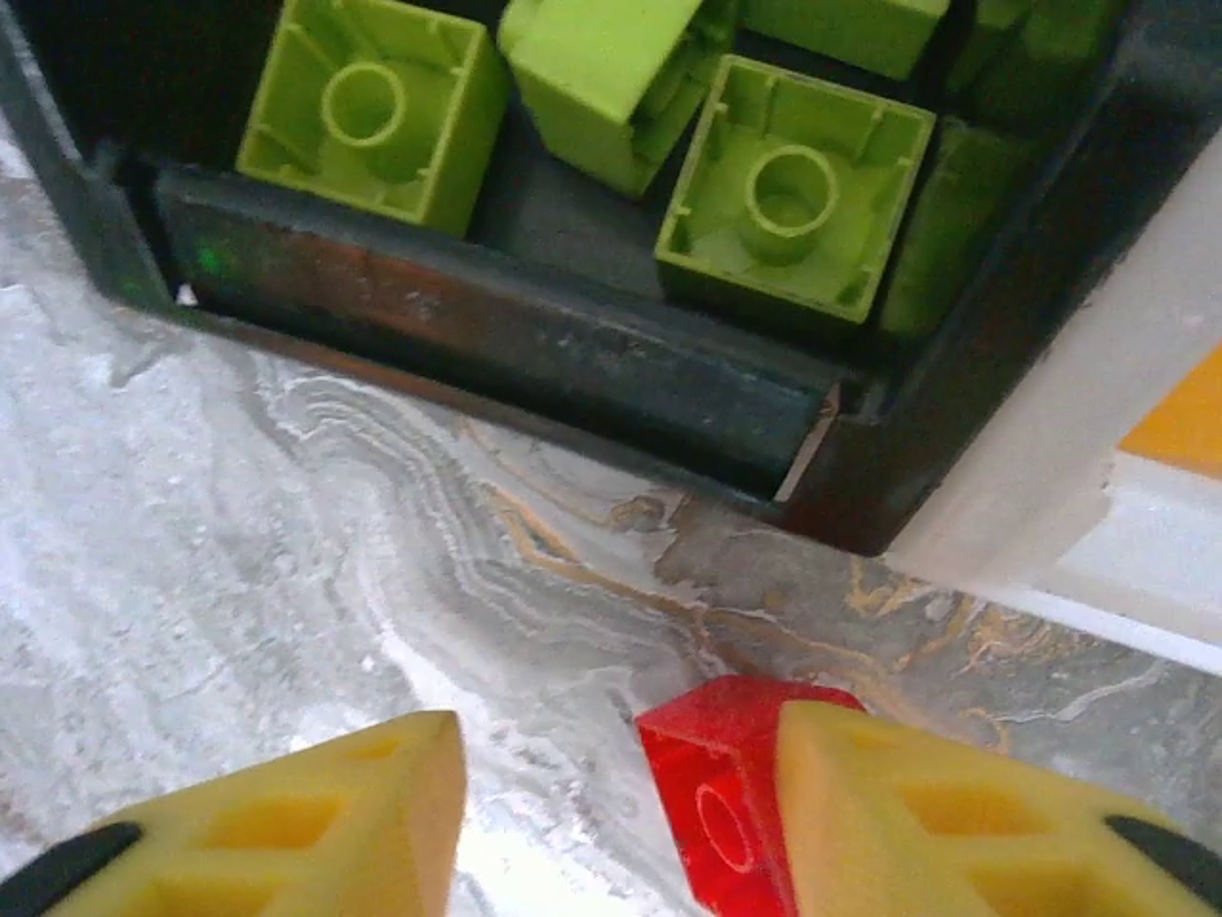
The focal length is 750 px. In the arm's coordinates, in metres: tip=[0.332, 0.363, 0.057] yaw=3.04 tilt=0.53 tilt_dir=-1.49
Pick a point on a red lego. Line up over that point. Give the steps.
Red lego: pixel (711, 740)
Going straight down, the gripper lands at: (644, 676)
Gap right in the picture ≈ 0.010 m
Gap up in the picture ≈ -0.004 m
Picture right, in the arm's axes = (cos(yaw), sin(yaw)) = (cos(3.04), sin(3.04)) = (-0.995, 0.101)
Picture up, in the arm's axes = (-sin(yaw), cos(yaw)) = (-0.101, -0.995)
Move = gap right × picture right + gap up × picture up = 0.010 × (-0.995, 0.101) + (-0.004) × (-0.101, -0.995) = (-0.010, 0.005) m
Goal = tip + move = (0.332, 0.363) + (-0.010, 0.005) = (0.322, 0.368) m
Length of the move = √((-0.010)² + 0.005²) = 0.011 m
Lined up before the move (within 0.02 m)? 0.011 < 0.02, so yes
